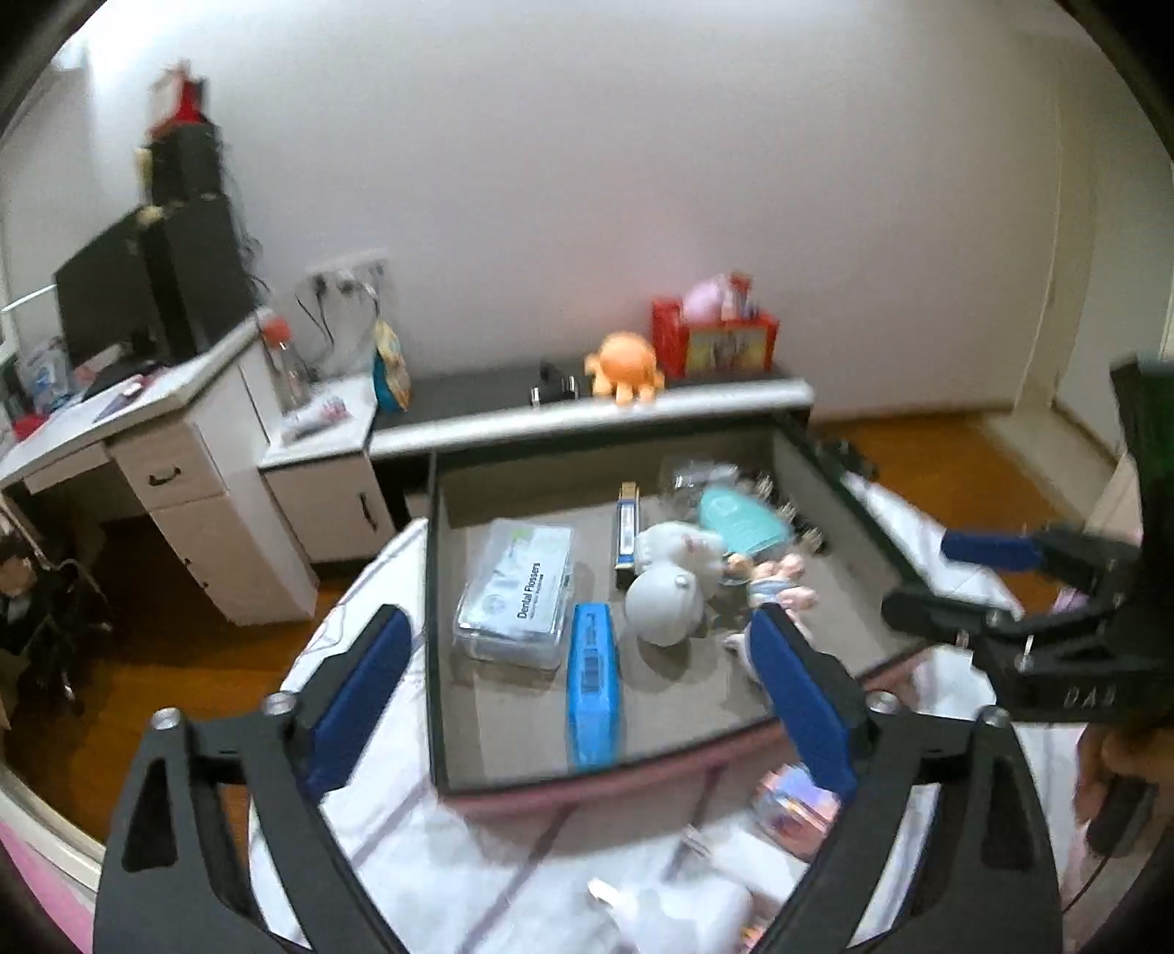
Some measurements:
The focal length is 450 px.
(1) To bring the camera into contact with one of the orange plush octopus or the round grey toy, which needs less travel?
Solution: the round grey toy
(2) Does a band rising from the image's bottom edge touch the pinkish packet at <797, 808> before it touches the round grey toy?
Solution: yes
(3) If a horizontal line swept down the image from its top edge, which would it touch first, the pinkish packet at <797, 808> or the round grey toy?
Solution: the round grey toy
(4) If pixel size alone were used to judge real size, would that method underestimate or overestimate the round grey toy relative to the orange plush octopus?
Solution: overestimate
